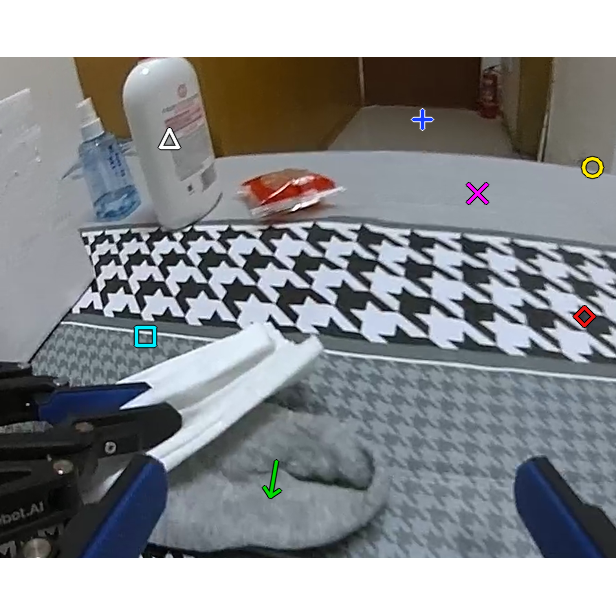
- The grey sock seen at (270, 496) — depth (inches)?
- about 5.9 inches
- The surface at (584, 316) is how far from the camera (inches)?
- about 8.1 inches
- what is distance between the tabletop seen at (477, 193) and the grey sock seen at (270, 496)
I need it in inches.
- about 11.5 inches
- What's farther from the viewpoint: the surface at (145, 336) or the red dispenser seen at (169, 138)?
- the red dispenser seen at (169, 138)
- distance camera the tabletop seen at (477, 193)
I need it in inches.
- about 12.9 inches
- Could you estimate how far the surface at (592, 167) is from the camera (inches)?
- about 42.7 inches
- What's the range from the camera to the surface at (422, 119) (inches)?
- about 119.1 inches
